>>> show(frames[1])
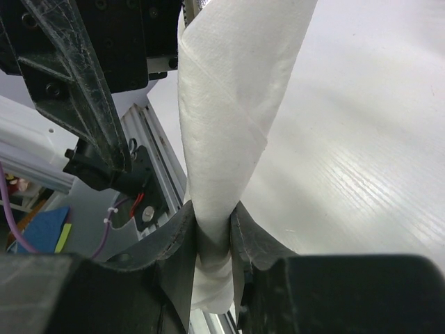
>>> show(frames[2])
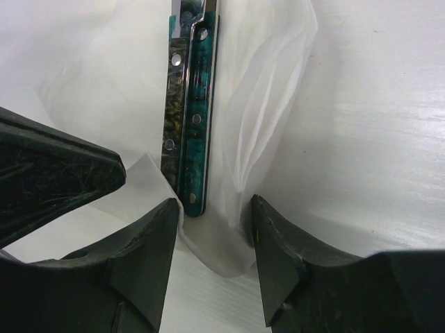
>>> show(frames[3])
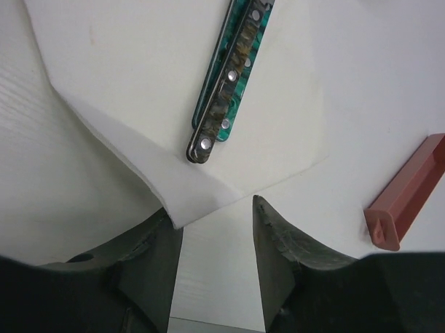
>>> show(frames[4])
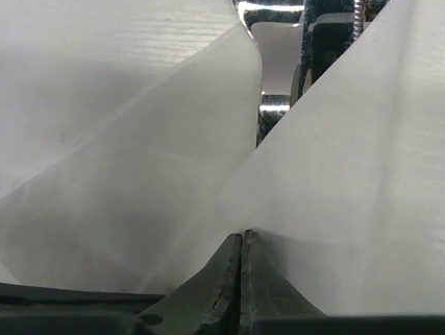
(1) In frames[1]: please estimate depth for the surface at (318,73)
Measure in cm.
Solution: 37.7 cm
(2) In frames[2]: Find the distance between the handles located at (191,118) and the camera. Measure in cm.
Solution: 15.4 cm
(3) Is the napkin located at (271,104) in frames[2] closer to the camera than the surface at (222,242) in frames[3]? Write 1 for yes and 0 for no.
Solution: 1
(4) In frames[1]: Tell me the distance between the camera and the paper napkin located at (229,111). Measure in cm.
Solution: 9.7 cm
